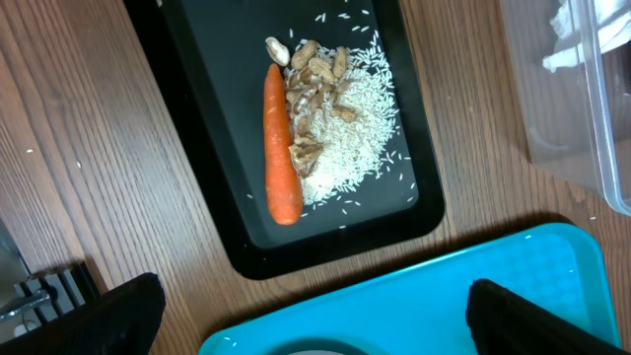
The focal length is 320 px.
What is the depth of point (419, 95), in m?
0.24
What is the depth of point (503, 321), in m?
0.08
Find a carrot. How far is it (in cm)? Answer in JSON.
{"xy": [283, 187], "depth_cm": 26.8}
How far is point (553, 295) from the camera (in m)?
0.32
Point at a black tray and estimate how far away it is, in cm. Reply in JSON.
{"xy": [202, 35], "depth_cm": 26.7}
